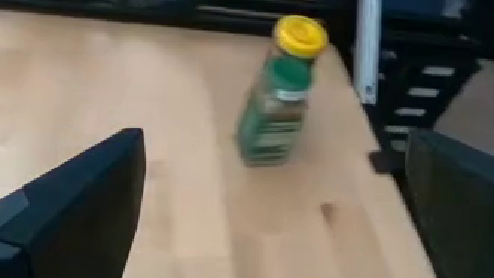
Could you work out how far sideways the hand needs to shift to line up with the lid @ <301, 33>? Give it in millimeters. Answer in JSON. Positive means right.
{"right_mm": 57}
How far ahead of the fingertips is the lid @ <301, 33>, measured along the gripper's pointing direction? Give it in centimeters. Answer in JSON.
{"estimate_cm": 35.5}
